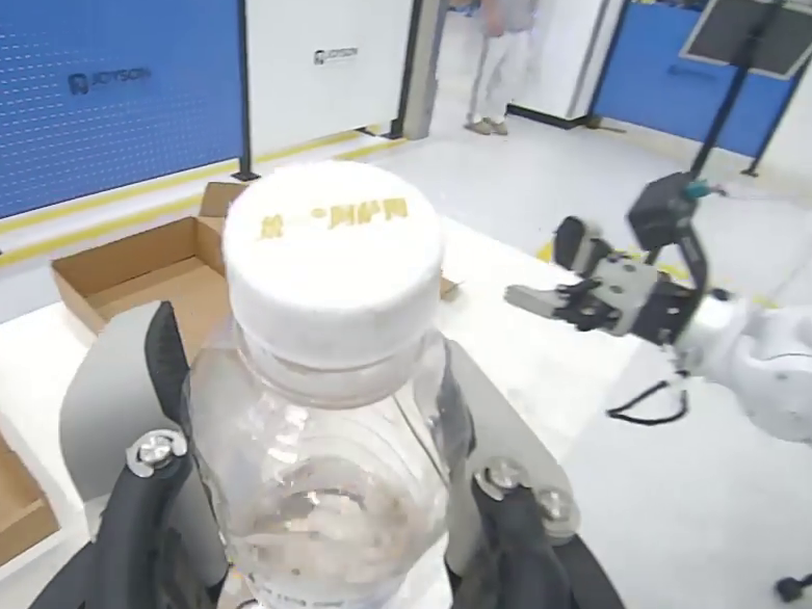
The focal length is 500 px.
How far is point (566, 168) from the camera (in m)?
3.79
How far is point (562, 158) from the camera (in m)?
3.97
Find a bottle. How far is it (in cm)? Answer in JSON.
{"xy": [330, 429], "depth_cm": 9.5}
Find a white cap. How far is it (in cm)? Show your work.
Pixel: (335, 250)
Opposite edges: (226, 266), (440, 266)
Apparent size = 440 - 226 = 214 px
True size ~ 3.5 cm
Distance from the camera = focal length * true size / apparent size = 500 * 3.5 / 214 = 8.2 cm
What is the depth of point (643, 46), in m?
4.04
